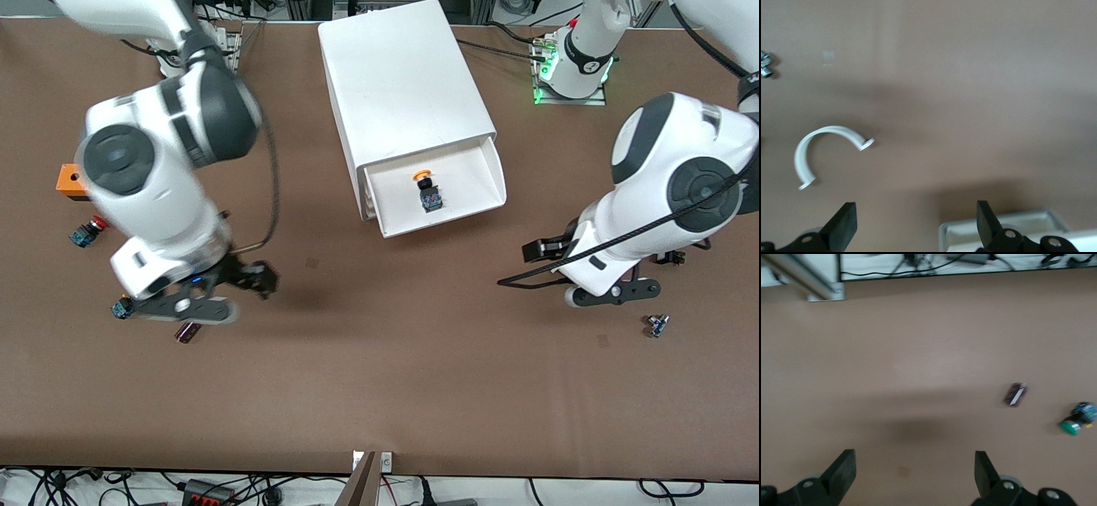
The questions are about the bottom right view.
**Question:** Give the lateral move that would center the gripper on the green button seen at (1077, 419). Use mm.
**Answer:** Right 342 millimetres.

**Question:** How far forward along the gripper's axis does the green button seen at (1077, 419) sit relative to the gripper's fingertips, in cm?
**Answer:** 27.8 centimetres.

